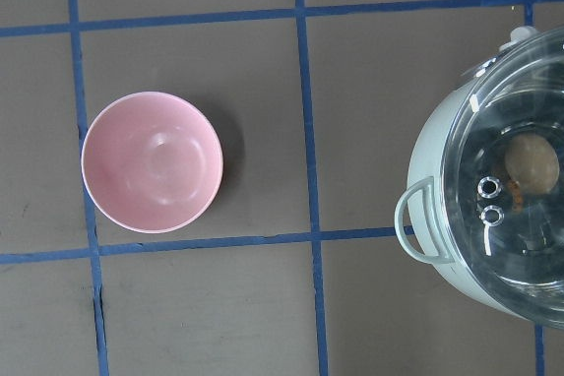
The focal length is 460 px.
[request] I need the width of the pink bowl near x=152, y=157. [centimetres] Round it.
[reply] 13 centimetres, roughly.
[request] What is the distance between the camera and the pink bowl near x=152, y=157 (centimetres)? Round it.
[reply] Somewhere near 48 centimetres.
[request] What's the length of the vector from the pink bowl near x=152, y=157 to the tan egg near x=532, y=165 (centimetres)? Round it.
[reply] Just about 38 centimetres.
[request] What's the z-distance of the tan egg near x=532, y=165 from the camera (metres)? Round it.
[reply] Estimated at 0.42 metres.
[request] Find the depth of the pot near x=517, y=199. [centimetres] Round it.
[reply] 43 centimetres or so.
